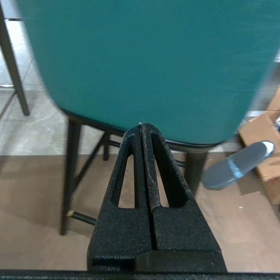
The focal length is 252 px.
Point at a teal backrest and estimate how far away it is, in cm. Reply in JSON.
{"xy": [151, 62], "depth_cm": 30.5}
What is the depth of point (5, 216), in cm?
88.2
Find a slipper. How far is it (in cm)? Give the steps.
Position in the image: (235, 165)
Edges: (203, 185), (274, 145)
Size in the image = sqrt((274 - 203)**2 + (185 - 145)**2) = 81 px
Physical size ~ 29.7 cm
Distance from the camera = focal length * physical size / size in the image = 252 * 29.7 / 81 = 92.4 cm
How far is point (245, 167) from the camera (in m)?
0.92
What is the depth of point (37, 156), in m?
1.09
